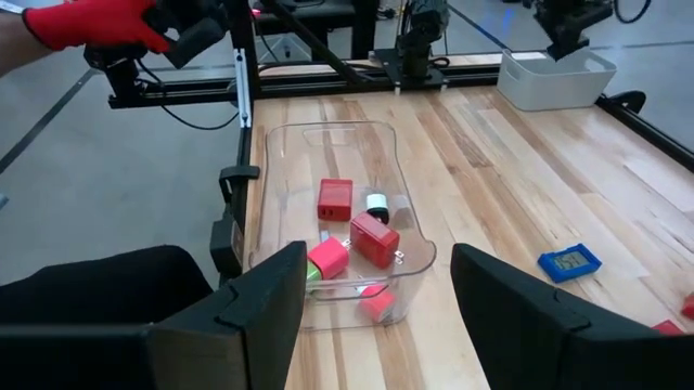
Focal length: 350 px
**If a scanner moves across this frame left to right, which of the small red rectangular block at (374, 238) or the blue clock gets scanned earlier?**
the small red rectangular block

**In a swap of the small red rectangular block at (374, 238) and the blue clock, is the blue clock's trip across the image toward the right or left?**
left

